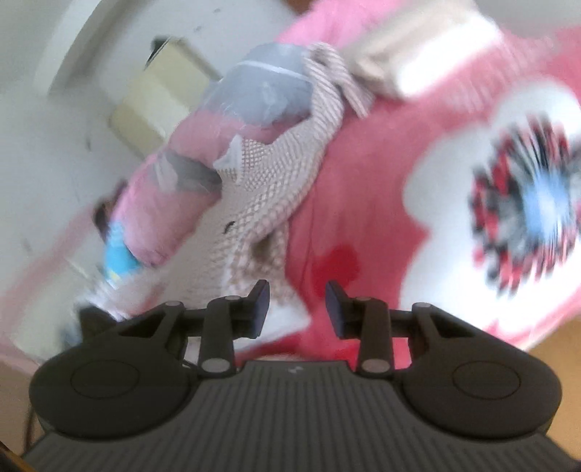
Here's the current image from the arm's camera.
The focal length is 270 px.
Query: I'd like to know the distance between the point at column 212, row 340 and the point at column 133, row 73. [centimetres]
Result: 344.1 centimetres
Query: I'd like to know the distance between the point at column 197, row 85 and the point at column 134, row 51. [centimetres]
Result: 107.6 centimetres
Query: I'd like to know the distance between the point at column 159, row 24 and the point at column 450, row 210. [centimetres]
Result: 332.1 centimetres
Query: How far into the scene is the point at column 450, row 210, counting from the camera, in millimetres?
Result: 175 millimetres
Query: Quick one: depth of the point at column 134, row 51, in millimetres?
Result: 2175 millimetres
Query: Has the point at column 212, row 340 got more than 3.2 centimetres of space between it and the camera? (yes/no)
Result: yes
